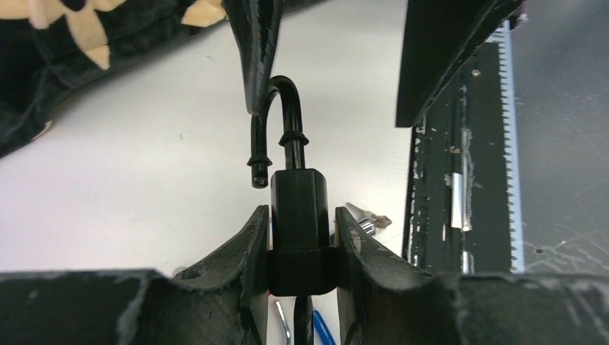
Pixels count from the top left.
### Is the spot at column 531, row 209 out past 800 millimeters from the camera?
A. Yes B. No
B.

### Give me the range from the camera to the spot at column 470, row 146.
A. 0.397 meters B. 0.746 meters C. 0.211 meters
A.

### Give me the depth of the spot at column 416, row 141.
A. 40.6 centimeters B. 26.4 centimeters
A.

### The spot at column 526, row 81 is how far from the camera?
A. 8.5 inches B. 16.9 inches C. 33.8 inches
B.

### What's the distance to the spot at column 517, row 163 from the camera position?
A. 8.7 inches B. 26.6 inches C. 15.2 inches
C.

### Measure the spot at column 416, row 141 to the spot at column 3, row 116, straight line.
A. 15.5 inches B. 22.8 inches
B.

